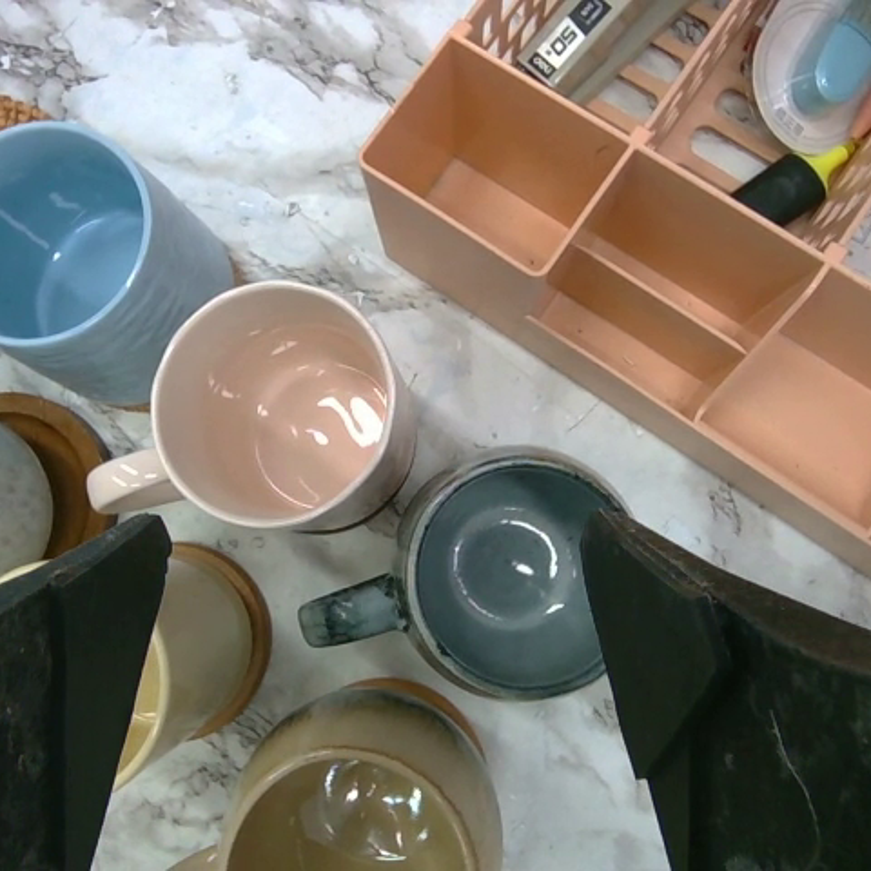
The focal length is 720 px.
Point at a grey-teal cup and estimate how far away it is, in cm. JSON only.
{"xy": [485, 585], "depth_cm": 31.1}
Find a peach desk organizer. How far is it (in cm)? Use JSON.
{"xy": [465, 191], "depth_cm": 35.0}
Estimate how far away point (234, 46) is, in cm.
37.4
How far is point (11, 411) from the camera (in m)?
0.345
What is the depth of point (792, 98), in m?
0.324
